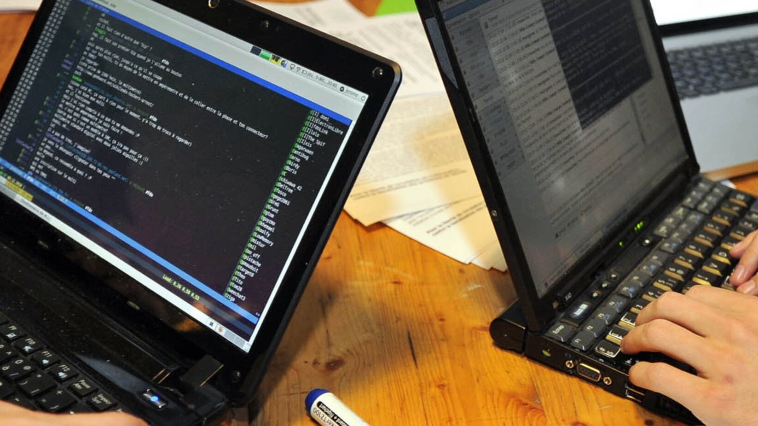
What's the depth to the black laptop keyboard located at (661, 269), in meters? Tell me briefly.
0.963 metres or so.
